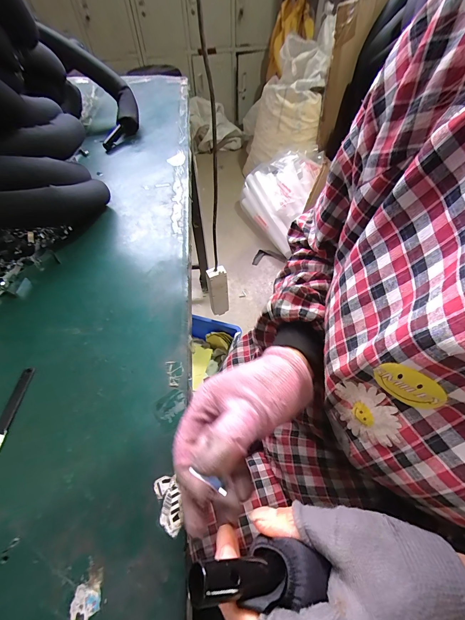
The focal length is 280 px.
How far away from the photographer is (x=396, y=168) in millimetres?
193

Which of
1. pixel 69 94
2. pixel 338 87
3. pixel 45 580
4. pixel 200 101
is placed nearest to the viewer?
pixel 45 580

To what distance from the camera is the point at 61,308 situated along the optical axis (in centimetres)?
35.5

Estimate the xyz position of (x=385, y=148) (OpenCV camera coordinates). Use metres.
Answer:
(0.106, -0.112, 0.192)

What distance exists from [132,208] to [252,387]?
1.297 feet

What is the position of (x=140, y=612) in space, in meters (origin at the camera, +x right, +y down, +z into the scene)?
(-0.066, 0.216, 0.198)

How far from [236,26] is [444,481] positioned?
2778mm

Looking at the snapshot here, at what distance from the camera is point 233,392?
0.22 meters

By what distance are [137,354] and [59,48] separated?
2.356ft

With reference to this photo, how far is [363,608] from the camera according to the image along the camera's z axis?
12.8 cm

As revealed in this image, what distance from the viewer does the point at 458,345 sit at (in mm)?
129

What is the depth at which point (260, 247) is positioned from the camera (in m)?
1.47

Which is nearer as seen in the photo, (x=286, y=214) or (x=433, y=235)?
(x=433, y=235)

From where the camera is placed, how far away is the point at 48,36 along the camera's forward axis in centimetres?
57.3

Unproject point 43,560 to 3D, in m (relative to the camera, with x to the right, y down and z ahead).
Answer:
(-0.146, 0.194, 0.215)

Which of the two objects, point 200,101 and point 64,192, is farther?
point 200,101

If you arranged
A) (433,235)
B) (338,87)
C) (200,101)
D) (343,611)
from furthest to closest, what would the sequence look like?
(200,101)
(338,87)
(433,235)
(343,611)

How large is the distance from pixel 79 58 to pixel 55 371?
0.70m

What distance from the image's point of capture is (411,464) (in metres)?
0.18

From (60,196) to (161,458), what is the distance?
36.6 centimetres

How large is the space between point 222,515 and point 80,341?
243mm

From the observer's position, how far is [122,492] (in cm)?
23.8

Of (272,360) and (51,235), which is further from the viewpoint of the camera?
(51,235)
